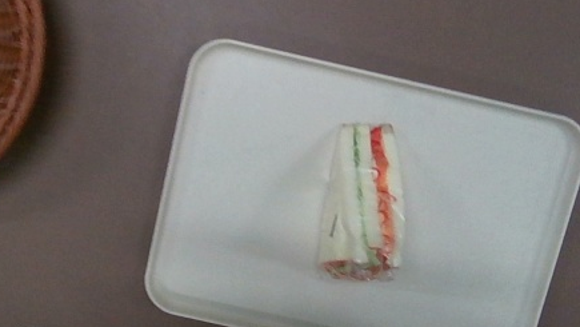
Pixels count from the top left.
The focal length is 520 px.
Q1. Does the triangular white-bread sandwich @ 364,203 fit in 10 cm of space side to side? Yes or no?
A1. Yes.

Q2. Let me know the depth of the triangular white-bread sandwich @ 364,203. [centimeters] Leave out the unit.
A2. 45.6

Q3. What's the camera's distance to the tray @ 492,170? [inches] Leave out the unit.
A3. 19.1

